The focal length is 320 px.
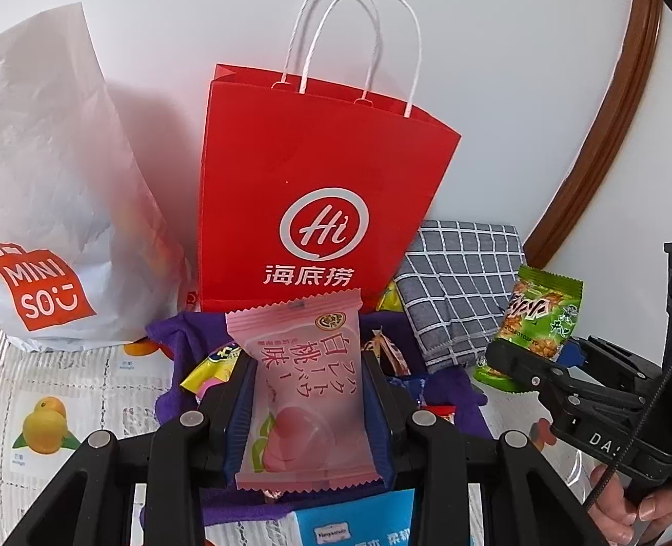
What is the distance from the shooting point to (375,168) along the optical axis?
25.9 centimetres

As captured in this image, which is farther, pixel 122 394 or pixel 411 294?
pixel 411 294

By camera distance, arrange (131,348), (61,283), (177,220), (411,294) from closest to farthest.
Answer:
(61,283) → (131,348) → (177,220) → (411,294)

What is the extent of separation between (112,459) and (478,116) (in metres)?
0.49

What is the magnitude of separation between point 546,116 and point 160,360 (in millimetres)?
665

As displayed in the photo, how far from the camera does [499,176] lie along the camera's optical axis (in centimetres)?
47.6

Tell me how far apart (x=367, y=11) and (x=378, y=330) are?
1.195ft

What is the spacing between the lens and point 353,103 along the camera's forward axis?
0.701ft

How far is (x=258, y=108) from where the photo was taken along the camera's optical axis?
7.58 inches

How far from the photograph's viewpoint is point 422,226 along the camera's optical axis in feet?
1.57

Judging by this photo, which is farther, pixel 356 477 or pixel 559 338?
pixel 559 338

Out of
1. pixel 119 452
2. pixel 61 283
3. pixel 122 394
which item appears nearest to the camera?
pixel 119 452

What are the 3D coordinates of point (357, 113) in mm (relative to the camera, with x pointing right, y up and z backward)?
(18, 121, -220)

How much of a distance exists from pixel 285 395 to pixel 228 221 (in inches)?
7.40

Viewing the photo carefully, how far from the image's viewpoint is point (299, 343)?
11.0 cm

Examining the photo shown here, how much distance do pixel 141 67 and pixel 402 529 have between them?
0.47 m

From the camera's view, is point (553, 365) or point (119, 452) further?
point (553, 365)

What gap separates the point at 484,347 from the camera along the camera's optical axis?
39.1cm

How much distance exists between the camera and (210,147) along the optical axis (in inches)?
7.89

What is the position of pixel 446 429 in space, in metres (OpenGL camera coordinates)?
(0.029, -0.039, -0.070)

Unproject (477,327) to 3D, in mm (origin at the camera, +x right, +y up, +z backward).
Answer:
(203, -75, -413)

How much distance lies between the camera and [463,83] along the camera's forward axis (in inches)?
13.06

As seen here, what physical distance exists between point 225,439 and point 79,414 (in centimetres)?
27.9
